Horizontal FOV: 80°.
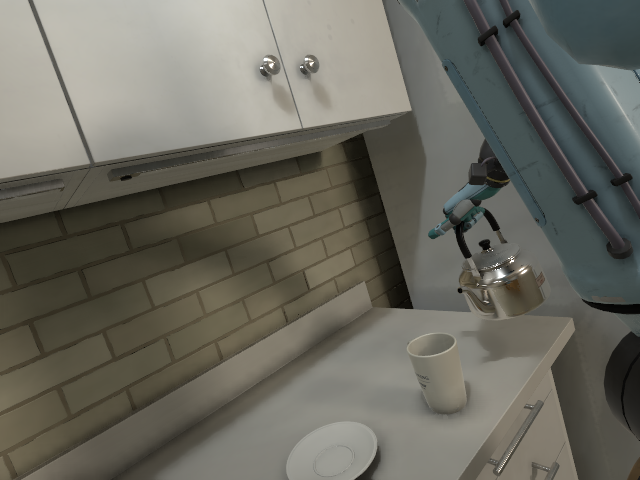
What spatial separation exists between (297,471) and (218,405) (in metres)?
0.376

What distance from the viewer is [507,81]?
0.239 meters

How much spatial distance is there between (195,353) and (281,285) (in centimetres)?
28.8

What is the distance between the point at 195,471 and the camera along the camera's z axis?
69.5 cm

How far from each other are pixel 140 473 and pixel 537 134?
0.871 meters

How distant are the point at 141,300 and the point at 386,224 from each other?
851 mm

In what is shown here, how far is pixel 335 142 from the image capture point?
1096 mm

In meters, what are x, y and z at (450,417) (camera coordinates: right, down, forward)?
(0.214, 0.292, 0.626)

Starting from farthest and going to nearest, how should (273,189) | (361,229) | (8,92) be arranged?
(361,229), (273,189), (8,92)

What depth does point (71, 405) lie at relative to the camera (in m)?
0.741

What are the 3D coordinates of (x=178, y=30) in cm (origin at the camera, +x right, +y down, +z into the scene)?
(-21.4, -31.7, 57.7)

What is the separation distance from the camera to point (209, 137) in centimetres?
59.2

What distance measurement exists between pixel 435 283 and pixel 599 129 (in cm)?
96.7

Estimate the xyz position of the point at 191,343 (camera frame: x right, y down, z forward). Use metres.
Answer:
(-0.302, 0.244, 0.897)

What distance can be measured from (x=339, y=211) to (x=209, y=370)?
0.617 m

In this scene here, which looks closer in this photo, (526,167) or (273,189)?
(526,167)

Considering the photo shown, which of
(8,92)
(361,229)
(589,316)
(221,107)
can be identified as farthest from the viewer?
(361,229)

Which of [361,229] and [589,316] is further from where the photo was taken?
[361,229]

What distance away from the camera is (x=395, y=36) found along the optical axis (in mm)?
1004

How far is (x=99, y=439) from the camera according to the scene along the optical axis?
748 millimetres

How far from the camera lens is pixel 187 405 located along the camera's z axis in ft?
2.818

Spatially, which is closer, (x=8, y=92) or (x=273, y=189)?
(x=8, y=92)

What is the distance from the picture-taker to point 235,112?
2.051 feet
